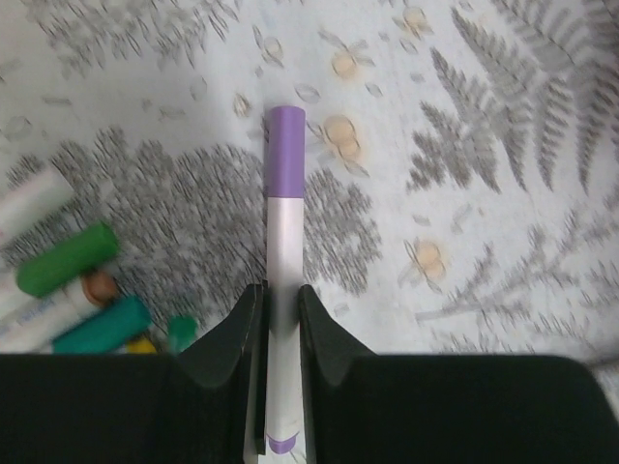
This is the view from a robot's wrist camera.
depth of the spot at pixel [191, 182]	143 mm
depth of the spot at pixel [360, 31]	154 mm
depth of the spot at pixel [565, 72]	176 mm
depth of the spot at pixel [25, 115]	129 mm
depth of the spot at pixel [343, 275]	159 mm
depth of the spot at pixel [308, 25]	149 mm
